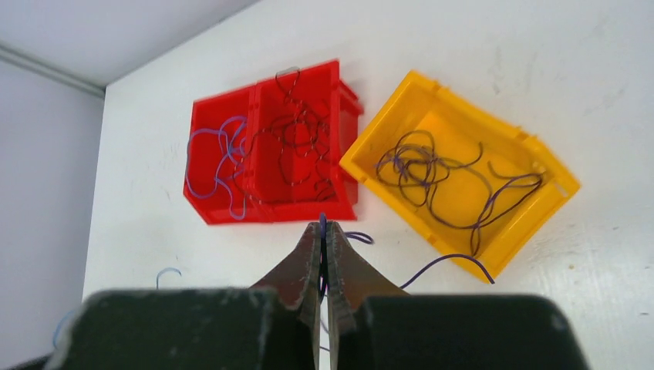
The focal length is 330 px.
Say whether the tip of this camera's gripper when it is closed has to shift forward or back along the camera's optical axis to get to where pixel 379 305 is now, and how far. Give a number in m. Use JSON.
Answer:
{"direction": "back", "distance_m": 0.117}

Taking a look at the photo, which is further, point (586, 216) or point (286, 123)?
point (286, 123)

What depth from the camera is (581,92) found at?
1.068 feet

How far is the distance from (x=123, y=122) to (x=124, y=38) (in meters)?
0.175

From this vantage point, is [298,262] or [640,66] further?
[640,66]

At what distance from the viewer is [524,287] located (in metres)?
0.318

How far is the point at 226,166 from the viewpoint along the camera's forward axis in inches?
19.99

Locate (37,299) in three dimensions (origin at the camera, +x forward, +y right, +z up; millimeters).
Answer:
(663, -570, -230)

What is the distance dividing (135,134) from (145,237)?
0.230 metres

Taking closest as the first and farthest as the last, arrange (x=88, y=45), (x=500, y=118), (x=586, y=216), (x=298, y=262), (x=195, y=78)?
(x=298, y=262), (x=586, y=216), (x=500, y=118), (x=195, y=78), (x=88, y=45)

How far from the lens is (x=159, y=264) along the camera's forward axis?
22.70 inches

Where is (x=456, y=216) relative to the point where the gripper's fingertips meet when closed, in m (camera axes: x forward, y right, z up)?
(0.204, 0.143, -0.017)

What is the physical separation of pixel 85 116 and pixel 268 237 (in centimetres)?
62.8

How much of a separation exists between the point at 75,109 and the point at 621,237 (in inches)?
39.34

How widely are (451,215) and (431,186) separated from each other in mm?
38

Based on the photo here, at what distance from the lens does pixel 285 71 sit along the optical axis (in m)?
0.523

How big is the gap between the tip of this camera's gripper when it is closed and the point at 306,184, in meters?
0.305

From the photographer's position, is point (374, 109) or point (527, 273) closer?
point (527, 273)

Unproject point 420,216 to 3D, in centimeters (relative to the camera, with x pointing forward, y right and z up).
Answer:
(37.0, 10.7, -3.5)

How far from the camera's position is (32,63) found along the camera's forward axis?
2.346 feet

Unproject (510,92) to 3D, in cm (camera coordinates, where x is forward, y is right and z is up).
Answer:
(35.7, 20.1, 9.9)

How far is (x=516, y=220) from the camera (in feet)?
0.955

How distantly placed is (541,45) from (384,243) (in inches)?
10.75

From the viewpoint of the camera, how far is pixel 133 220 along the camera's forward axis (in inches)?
25.27

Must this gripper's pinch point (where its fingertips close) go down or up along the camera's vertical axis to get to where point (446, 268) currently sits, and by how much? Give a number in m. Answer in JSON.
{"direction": "down", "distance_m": 0.072}

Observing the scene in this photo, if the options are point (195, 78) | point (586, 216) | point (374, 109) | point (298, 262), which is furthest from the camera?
point (195, 78)

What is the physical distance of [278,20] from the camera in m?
0.556
